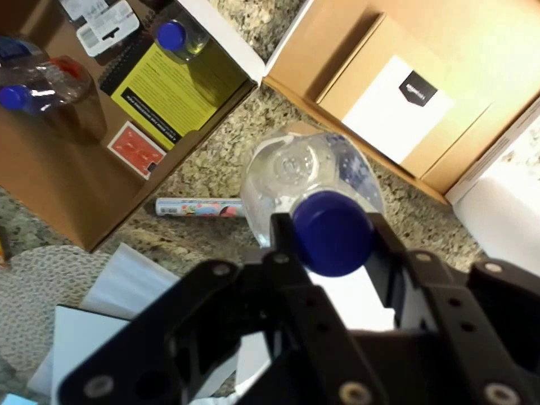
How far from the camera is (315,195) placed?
0.16 metres

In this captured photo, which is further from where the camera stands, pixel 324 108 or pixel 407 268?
pixel 324 108

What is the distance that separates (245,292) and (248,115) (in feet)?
2.04

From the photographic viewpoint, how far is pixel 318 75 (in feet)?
2.22

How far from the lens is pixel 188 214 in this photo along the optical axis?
76.0 cm

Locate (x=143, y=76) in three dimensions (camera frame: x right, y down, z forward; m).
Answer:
(-0.200, -0.198, 0.645)

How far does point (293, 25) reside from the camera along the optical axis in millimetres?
628

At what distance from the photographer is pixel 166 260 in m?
0.70

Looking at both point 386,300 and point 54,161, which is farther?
point 54,161

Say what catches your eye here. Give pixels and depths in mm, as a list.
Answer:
- blue label [9,49]: 585 mm
- open flat cardboard box [501,34]: 646 mm
- colourful tube [197,207]: 756 mm
- reddish label [68,68]: 631 mm

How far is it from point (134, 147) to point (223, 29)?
0.29m

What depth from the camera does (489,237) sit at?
0.65m

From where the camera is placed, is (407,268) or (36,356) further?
(36,356)

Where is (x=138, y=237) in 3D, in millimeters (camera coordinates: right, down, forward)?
(-223, 59, 691)

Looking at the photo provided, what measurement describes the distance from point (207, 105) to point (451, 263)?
56.2 cm

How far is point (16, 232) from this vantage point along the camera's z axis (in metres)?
0.69

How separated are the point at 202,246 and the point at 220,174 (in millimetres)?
138

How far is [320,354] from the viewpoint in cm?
8.0
